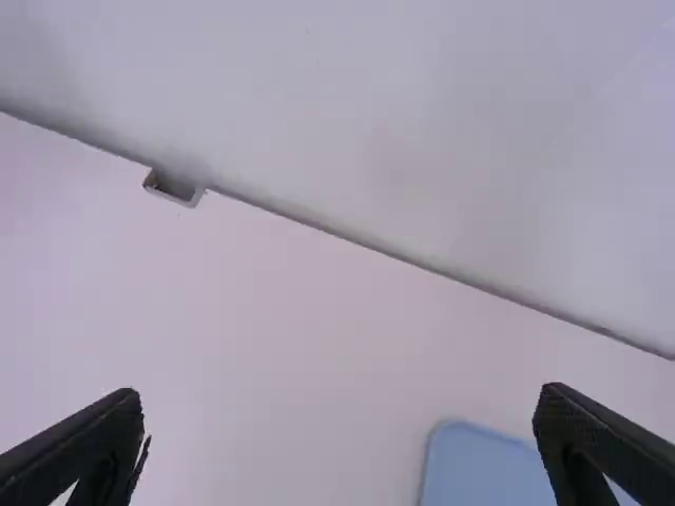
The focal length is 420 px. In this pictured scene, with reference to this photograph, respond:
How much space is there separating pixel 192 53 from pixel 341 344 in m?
0.316

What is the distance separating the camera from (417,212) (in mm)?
460

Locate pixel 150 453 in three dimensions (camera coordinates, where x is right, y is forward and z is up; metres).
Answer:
(-0.168, 0.364, -0.174)

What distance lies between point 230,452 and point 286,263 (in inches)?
7.99

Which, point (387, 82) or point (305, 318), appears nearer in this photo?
point (387, 82)

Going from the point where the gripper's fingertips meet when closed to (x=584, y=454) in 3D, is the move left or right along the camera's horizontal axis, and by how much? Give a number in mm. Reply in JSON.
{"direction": "right", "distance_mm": 46}

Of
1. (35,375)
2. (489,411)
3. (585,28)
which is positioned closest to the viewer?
(585,28)

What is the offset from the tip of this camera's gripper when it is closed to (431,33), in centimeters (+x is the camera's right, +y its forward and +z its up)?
(6.5, 19.7, 19.5)

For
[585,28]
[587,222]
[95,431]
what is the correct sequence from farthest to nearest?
[587,222], [585,28], [95,431]

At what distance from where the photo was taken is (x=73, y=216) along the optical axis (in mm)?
439

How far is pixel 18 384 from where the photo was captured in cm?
36.3

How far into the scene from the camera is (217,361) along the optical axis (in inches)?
16.21

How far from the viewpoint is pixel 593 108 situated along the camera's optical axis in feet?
1.005

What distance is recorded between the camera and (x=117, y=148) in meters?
0.508

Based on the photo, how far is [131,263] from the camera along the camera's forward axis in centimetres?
43.3

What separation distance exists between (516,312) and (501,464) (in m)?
0.182

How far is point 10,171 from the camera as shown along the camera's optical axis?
0.443 m

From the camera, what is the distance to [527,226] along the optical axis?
1.415ft

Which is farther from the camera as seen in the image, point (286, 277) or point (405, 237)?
point (405, 237)

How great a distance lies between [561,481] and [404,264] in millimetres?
431

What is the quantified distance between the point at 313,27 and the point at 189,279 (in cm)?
27.4

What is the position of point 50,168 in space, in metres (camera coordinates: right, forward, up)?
(-0.322, 0.456, 0.100)

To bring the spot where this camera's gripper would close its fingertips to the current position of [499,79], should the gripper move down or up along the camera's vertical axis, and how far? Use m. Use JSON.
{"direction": "up", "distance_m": 0.168}

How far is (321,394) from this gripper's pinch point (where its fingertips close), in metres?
0.343

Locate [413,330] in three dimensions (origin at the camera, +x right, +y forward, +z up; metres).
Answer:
(0.087, 0.477, -0.084)

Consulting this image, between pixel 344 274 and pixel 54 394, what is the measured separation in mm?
305

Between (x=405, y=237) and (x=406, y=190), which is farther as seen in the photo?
(x=405, y=237)
